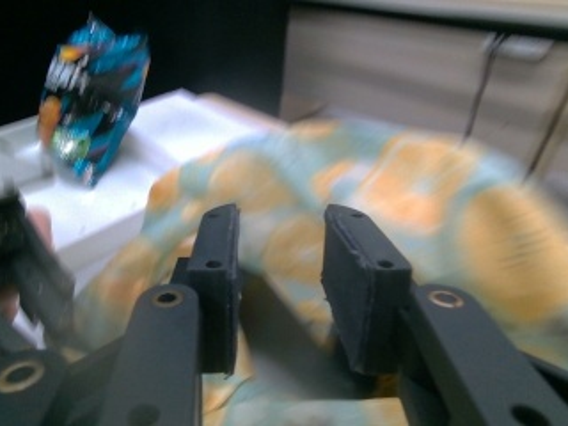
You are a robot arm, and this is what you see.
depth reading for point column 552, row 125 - 4.3 feet
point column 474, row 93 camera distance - 4.5 feet
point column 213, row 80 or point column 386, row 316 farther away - point column 213, row 80
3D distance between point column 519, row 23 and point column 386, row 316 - 3.6 feet
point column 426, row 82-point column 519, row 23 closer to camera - point column 519, row 23
